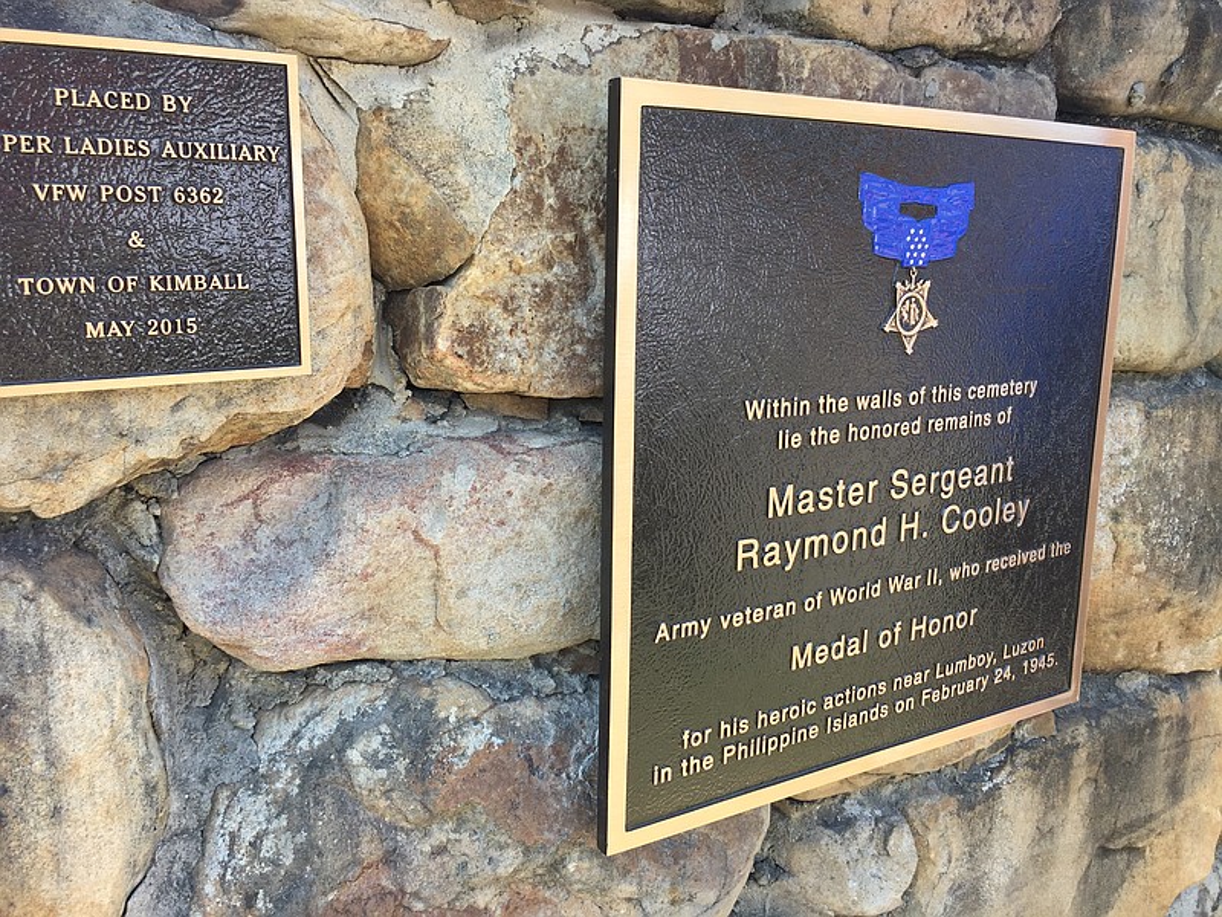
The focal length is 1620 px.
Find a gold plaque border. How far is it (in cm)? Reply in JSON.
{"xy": [623, 427], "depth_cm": 122.5}
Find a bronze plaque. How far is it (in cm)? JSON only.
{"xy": [845, 434], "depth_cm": 133.0}
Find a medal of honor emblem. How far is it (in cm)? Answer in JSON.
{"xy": [914, 240], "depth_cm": 133.4}
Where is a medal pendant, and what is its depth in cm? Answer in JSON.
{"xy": [911, 311], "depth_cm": 134.4}
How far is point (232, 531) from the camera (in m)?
1.238
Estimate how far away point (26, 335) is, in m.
1.100
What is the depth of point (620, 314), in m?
1.210
